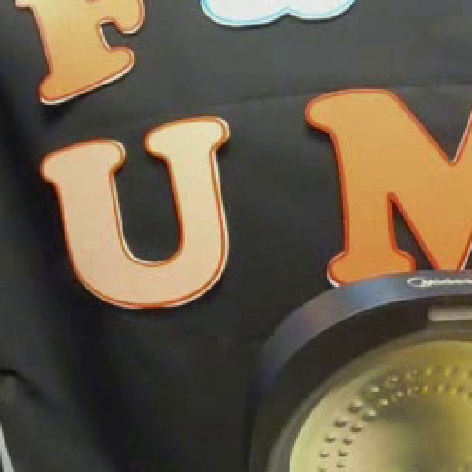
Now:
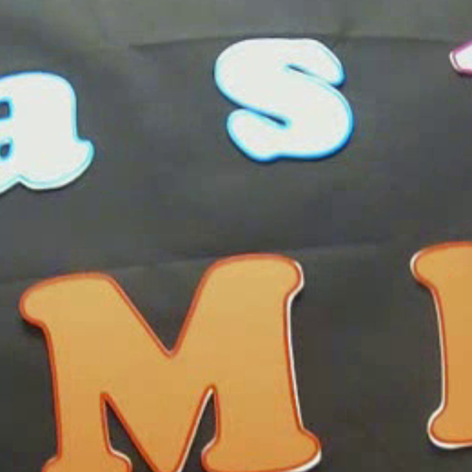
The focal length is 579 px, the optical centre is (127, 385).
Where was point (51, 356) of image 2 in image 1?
[338, 158]
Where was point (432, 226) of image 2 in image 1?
out of view
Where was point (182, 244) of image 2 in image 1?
[452, 72]
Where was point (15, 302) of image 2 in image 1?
[300, 111]
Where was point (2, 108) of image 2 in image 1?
out of view
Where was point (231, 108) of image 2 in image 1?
out of view
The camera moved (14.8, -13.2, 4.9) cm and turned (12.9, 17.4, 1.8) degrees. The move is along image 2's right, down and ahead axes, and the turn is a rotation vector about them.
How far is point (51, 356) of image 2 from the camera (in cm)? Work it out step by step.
In image 1: (338, 158)
Lens distortion: too large to triangulate
Estimated depth ≈ 76.1 cm
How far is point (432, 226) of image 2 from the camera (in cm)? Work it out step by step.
In image 1: out of view, so can't triangulate
Estimated depth ≈ 68.4 cm
